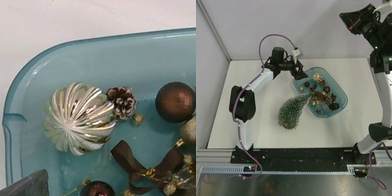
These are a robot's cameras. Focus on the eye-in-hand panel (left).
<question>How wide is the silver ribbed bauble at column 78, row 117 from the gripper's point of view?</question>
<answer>Best guess: 6.8 centimeters.</answer>
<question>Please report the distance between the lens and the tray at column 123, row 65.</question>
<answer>Looks like 35.0 centimeters.</answer>
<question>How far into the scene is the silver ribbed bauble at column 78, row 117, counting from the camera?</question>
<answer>Roughly 29.7 centimeters from the viewpoint.</answer>
